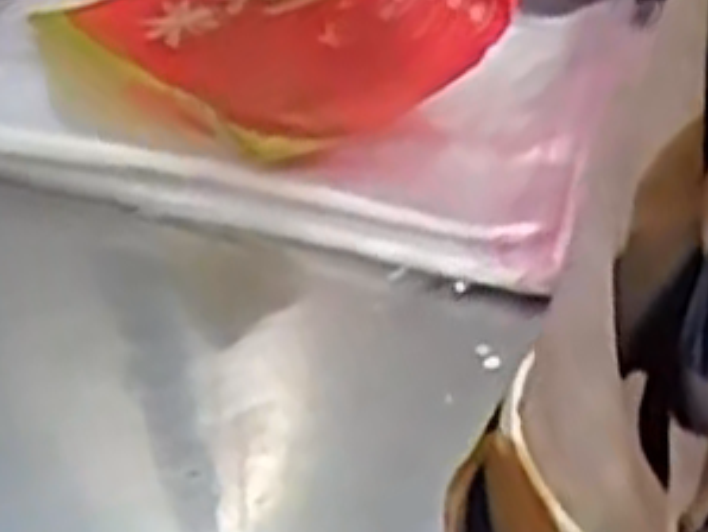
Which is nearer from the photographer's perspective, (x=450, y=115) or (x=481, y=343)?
(x=481, y=343)

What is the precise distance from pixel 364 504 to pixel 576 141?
0.301 metres

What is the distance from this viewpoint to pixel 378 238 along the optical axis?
0.957 meters

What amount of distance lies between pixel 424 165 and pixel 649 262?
2.243 feet

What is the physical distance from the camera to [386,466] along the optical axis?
0.830 metres

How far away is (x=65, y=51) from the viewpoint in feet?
3.700

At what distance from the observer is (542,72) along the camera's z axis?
3.416 feet

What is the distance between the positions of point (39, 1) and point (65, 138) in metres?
0.239

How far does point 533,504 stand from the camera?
1.199 feet

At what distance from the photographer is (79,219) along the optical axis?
1041mm

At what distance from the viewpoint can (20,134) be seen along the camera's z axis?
107.0 cm

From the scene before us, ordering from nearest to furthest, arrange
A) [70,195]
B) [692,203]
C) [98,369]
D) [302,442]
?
[692,203] < [302,442] < [98,369] < [70,195]

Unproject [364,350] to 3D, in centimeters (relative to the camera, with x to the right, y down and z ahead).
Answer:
(0.6, 4.7, 89.4)

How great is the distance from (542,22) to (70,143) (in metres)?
0.322

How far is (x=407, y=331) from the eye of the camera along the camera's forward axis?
2.960 feet

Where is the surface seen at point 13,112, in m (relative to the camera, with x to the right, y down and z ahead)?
(-0.227, -0.102, 1.075)

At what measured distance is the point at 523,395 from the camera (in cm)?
37.3

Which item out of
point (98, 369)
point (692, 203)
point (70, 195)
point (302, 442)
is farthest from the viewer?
point (70, 195)

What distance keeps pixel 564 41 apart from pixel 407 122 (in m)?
0.138

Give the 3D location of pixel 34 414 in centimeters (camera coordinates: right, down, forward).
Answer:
(-18.5, 8.6, 93.0)

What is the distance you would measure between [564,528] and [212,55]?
784 mm

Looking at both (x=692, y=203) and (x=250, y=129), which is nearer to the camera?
(x=692, y=203)

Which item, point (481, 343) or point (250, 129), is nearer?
point (481, 343)
